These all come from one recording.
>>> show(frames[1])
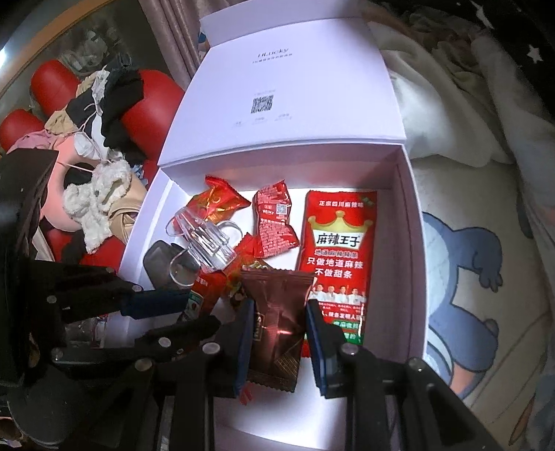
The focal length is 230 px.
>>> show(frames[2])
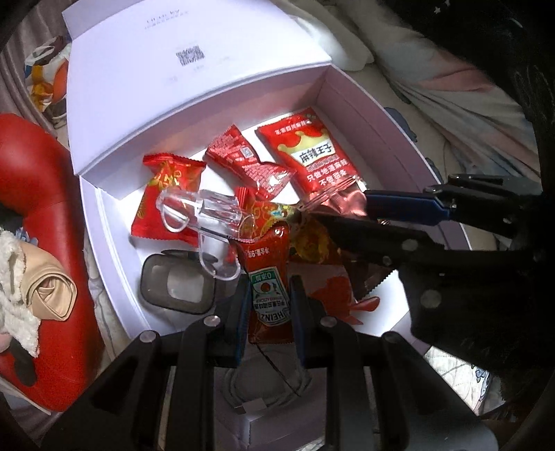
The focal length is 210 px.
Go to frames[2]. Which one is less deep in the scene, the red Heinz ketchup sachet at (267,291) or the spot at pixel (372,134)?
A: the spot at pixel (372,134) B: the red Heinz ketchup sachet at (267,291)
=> B: the red Heinz ketchup sachet at (267,291)
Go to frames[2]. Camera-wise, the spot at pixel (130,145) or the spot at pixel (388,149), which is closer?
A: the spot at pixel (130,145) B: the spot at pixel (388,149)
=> A: the spot at pixel (130,145)
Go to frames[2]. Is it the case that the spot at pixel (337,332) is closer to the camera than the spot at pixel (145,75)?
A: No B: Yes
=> B: Yes
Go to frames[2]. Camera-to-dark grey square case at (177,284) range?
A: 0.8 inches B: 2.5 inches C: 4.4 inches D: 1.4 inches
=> C: 4.4 inches
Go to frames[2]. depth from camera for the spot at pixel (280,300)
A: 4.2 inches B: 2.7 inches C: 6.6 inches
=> A: 4.2 inches
